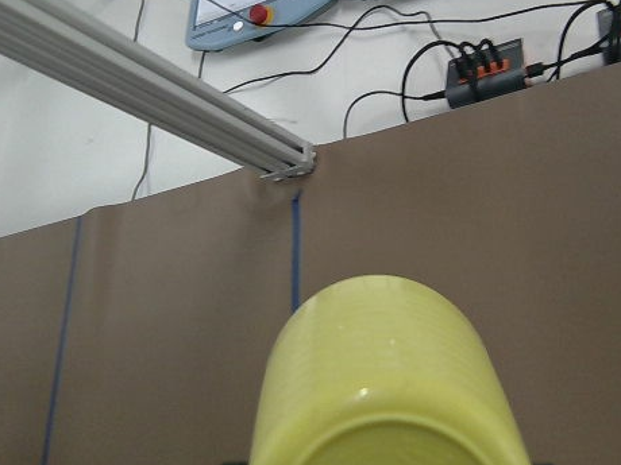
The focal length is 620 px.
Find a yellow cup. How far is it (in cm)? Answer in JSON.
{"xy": [382, 388], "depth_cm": 11.9}
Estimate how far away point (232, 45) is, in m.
1.00
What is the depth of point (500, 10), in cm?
76.6
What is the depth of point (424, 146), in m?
0.64
